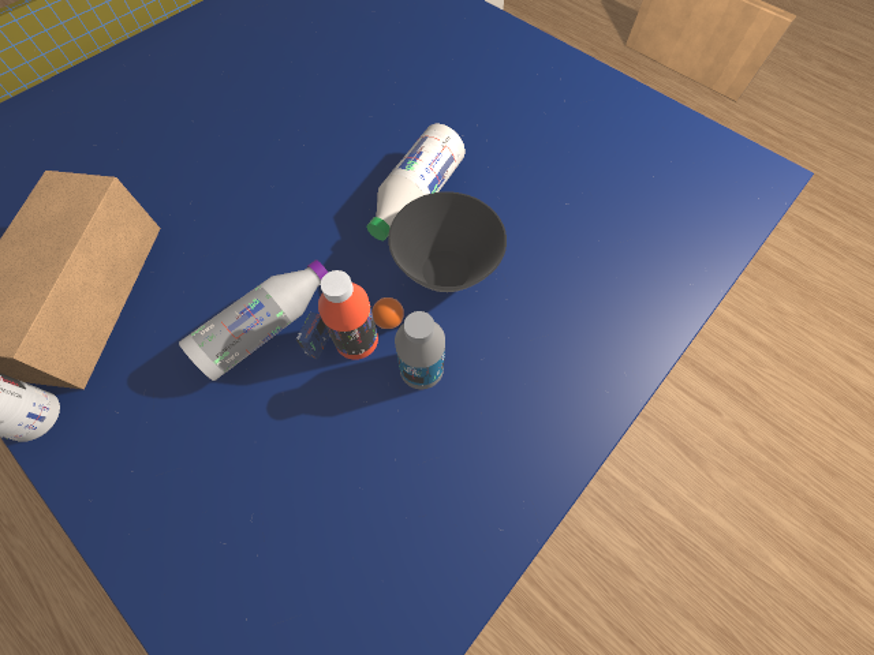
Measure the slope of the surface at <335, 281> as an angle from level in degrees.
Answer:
0
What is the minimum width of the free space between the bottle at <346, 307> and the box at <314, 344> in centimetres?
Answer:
0.6
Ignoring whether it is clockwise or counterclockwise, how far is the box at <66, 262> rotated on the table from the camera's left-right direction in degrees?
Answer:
83
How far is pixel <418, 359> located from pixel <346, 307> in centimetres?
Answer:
9.1
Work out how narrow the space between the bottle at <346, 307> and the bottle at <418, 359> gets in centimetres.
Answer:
3.7
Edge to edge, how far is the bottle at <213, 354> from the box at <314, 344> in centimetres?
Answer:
2.2
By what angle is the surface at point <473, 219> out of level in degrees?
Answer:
64
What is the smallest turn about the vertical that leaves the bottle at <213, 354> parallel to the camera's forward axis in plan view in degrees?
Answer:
45
